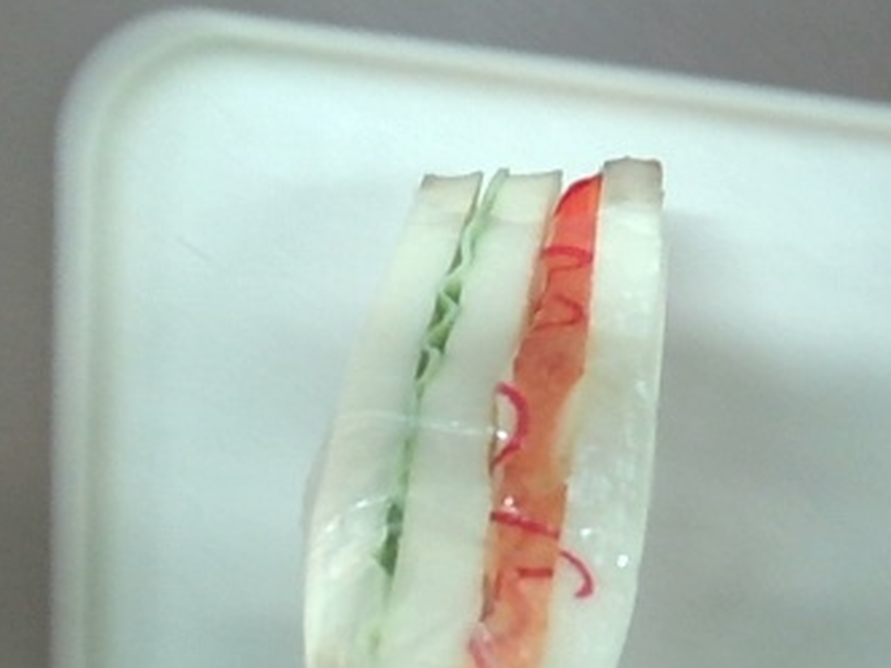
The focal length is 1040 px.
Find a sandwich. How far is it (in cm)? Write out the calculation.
Pixel: (487, 535)
Endpoints: (305, 536), (636, 572)
Apparent size = sqrt((636 - 305)**2 + (572 - 536)**2) = 333 px
Real size ~ 4.6 cm
Distance = focal length * real size / apparent size = 1040 * 4.6 / 333 = 14.4 cm
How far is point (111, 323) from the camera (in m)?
0.254
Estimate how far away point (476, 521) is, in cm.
14.2
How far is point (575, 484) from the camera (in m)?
0.146
